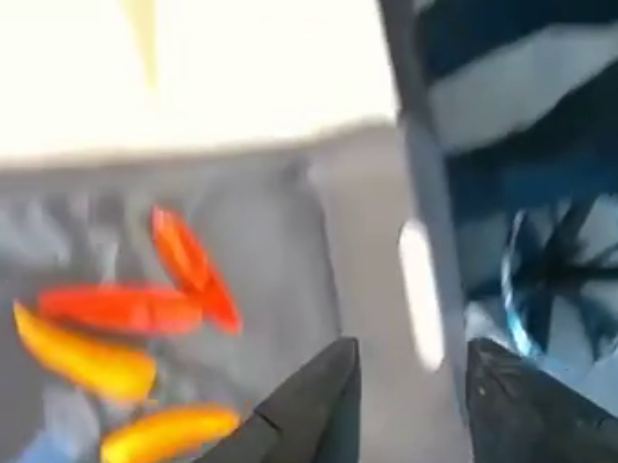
If you want to line up with the thin curved orange pepper at (x=169, y=433), is it a left or a right move?
left
If we only count the gripper's forward direction, how far is the thin curved orange pepper at (x=169, y=433) from the fingertips? Report lengths in centimeters. Leave out the unit.
10.1
what's the forward distance to the thin red pepper at (x=177, y=244) from the fingertips along the tool axis
Report lengths in centimeters. Leave out the unit.
14.0
Relative to my gripper, is the thin red pepper at (x=177, y=244) on the left or the right?
left
In camera terms, does the TCP go up or down to point at the thin curved orange pepper at (x=169, y=433)?
down
